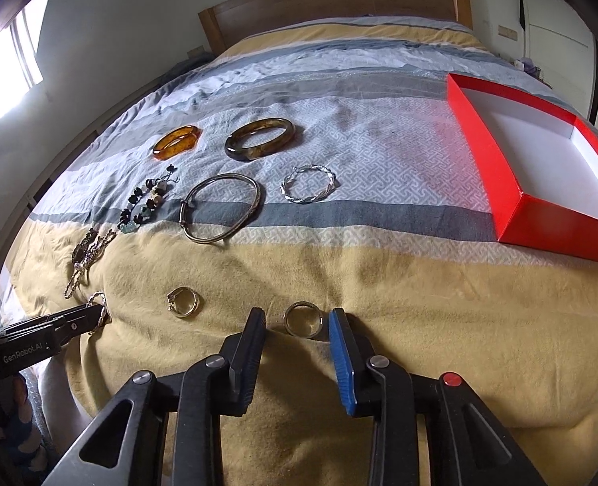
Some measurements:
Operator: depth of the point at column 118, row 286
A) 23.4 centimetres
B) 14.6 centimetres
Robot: B) 14.6 centimetres
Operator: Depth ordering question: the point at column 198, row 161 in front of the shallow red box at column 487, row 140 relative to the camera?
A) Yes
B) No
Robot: B) No
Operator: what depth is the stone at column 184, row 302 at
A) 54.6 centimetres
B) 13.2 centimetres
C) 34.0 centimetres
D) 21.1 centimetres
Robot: B) 13.2 centimetres
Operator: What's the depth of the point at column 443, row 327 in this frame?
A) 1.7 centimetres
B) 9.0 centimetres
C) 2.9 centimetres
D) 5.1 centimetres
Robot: B) 9.0 centimetres
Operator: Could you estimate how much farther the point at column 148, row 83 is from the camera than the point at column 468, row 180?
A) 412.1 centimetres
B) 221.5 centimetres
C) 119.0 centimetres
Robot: C) 119.0 centimetres
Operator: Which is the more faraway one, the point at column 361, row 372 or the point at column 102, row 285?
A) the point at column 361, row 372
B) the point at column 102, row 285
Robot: B) the point at column 102, row 285
